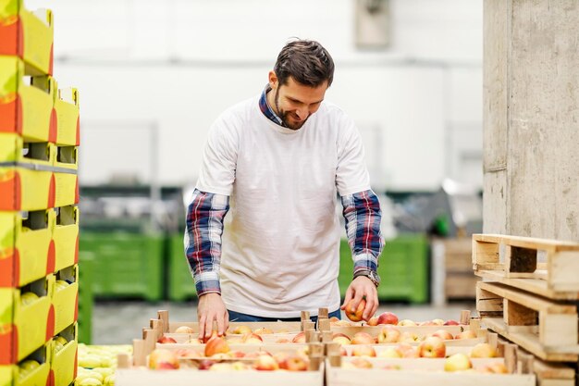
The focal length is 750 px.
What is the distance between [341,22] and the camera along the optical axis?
12438mm

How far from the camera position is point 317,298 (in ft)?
9.86

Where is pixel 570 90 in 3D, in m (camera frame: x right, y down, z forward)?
(1.09, -0.40, 2.92)

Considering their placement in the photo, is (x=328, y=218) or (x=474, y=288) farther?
(x=474, y=288)

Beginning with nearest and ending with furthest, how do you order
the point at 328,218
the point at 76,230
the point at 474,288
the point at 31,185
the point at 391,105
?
the point at 31,185, the point at 76,230, the point at 328,218, the point at 474,288, the point at 391,105

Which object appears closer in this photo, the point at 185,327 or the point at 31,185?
the point at 31,185

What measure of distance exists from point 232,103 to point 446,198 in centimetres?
400

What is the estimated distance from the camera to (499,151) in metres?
3.08

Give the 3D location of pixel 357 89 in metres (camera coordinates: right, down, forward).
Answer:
(1.11, -1.69, 12.30)

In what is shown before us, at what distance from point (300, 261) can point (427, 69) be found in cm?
990

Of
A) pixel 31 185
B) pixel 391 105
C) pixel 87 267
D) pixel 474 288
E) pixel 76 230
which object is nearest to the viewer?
pixel 31 185

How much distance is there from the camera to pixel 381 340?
96.3 inches

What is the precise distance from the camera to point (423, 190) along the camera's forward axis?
490 inches

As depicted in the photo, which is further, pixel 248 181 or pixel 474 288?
pixel 474 288

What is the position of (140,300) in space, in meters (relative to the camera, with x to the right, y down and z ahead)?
(-2.03, 1.46, 10.24)

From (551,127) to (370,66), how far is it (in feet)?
31.4

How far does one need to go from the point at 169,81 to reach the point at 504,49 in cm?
972

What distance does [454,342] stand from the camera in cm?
235

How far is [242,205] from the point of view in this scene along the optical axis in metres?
2.92

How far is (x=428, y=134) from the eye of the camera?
12398 mm

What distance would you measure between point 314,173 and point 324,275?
1.37ft

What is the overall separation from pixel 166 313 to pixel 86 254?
702 cm

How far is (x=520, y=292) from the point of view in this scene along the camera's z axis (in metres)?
2.16
